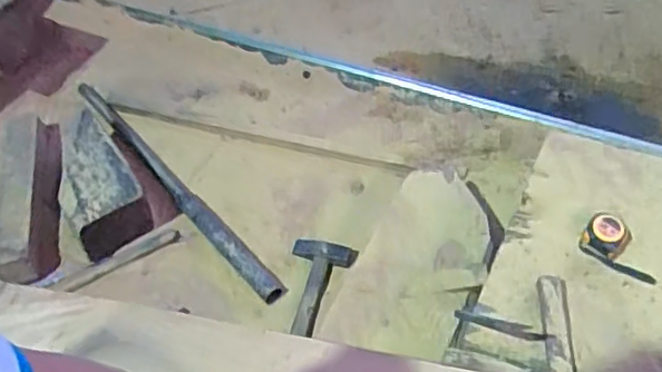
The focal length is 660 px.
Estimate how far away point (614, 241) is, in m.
1.109
